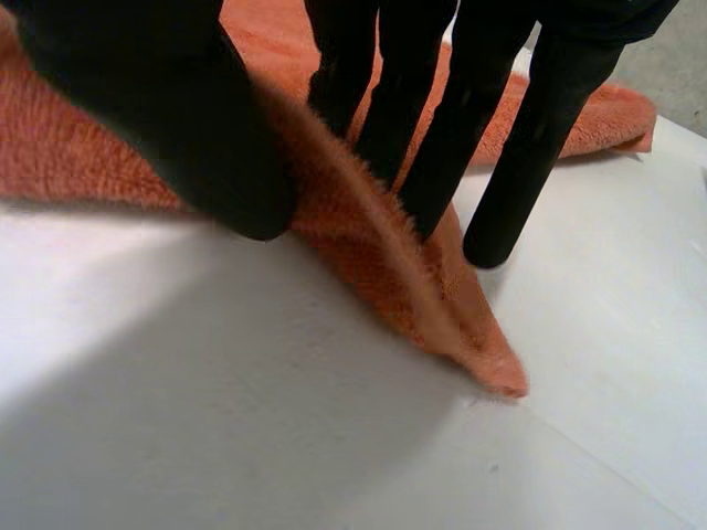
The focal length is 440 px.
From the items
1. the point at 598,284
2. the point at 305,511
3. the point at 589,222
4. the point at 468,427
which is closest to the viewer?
the point at 305,511

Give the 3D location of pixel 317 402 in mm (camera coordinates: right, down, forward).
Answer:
(-7, 32, 99)

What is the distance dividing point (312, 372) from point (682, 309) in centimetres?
16.7

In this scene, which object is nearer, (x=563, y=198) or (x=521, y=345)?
(x=521, y=345)

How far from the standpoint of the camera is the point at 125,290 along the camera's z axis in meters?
0.104

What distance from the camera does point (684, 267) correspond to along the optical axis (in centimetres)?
20.9

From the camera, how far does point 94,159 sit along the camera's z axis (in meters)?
0.118

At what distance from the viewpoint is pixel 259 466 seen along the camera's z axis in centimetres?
8.5

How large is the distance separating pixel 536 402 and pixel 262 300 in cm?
8.0

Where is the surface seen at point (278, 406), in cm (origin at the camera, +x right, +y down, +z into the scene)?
(-1.6, 3.2, 9.5)

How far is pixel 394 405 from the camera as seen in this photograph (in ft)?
0.344

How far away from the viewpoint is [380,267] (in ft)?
0.403

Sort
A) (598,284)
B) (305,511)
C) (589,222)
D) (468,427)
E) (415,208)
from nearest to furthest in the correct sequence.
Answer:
(305,511), (468,427), (415,208), (598,284), (589,222)

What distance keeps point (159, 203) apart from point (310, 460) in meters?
0.082

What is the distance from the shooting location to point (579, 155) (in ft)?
0.904

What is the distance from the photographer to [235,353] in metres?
0.102

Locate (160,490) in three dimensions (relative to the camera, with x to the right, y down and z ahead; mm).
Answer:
(-34, 41, 77)

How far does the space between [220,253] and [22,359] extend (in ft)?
0.168

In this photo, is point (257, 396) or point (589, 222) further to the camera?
point (589, 222)

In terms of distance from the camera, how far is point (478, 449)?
0.339 ft

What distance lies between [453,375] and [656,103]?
555mm

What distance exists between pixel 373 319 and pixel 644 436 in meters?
0.085

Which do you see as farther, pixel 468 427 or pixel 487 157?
pixel 487 157
